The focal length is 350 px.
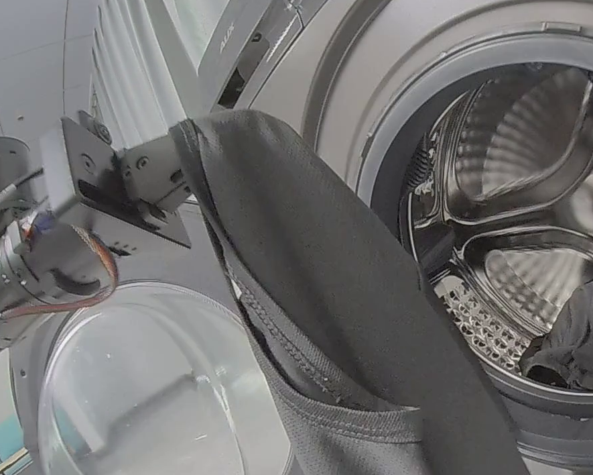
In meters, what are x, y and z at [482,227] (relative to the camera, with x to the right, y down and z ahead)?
(0.295, -0.028, 0.519)

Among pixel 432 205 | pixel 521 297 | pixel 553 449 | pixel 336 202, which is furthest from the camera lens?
pixel 432 205

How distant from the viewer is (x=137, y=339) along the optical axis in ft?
1.12

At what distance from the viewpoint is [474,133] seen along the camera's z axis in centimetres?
50.7

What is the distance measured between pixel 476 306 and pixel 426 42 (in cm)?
44.3

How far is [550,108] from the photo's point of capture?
0.39 meters

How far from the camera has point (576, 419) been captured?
0.21m

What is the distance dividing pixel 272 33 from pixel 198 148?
20.7 cm

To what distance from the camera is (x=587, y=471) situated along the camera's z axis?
167 millimetres

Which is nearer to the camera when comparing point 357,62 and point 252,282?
point 252,282

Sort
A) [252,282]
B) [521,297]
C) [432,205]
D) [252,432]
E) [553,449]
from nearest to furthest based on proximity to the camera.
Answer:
[252,282] < [553,449] < [252,432] < [521,297] < [432,205]

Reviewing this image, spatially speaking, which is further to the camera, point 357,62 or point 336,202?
point 357,62

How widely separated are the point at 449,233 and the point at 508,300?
0.498ft

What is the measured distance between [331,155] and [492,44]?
173 millimetres

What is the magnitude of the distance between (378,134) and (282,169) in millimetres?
126

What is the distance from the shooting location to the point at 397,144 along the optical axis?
0.26m

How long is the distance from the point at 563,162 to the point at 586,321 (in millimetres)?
222

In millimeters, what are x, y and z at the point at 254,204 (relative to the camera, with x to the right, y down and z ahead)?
(-19, -15, 163)

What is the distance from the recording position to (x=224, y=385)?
336mm

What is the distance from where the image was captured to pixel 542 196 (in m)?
0.41

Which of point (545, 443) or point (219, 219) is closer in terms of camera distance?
point (219, 219)

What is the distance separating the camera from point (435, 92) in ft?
0.71

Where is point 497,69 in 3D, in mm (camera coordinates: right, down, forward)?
(108, -106, 182)
